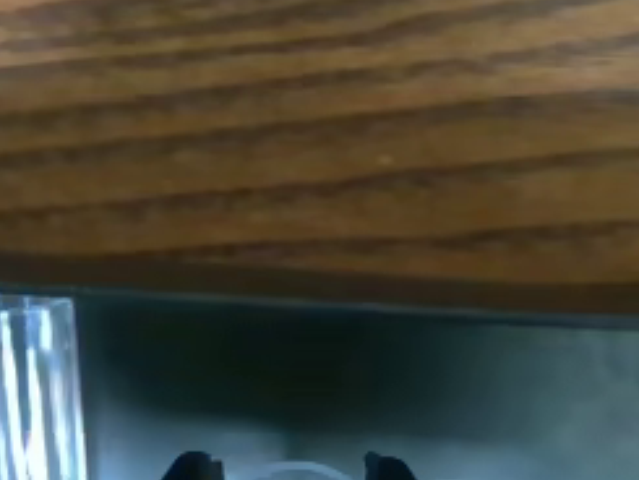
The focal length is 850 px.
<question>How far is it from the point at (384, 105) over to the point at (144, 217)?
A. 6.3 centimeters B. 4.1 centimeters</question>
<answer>B.</answer>
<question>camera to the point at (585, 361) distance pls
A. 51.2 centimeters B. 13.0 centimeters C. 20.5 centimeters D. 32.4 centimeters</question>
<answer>B.</answer>
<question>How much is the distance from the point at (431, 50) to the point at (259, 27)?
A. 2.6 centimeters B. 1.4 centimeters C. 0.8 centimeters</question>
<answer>A.</answer>
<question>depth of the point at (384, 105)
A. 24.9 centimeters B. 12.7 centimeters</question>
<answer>B.</answer>
